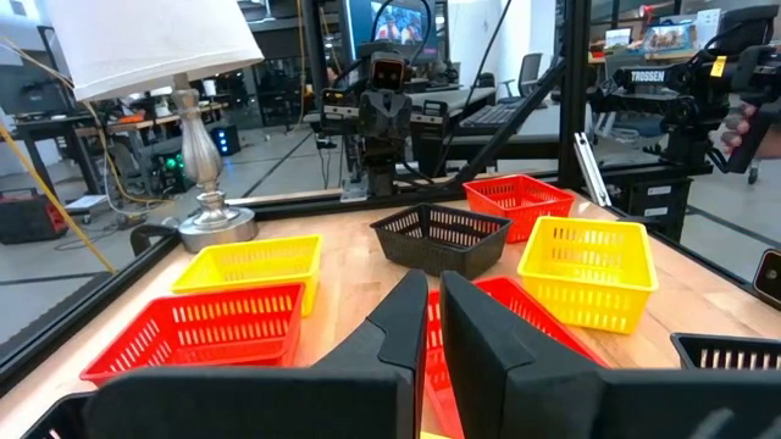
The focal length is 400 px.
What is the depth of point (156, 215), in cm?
371.3
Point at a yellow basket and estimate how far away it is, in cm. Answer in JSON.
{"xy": [598, 288], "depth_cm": 33.9}
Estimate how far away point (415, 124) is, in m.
0.587
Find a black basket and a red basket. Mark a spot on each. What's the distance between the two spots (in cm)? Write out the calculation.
Black basket: at (435, 229), depth ~ 57.9 cm
Red basket: at (237, 327), depth ~ 38.5 cm
Offset in the image plane ~ 23.2 cm
Depth offset = 57.9 - 38.5 = 19.4 cm
Distance = sqrt(offset in the image plane**2 + depth offset**2) = sqrt(23.2**2 + 19.4**2) = 30.2 cm
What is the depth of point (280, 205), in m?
0.792
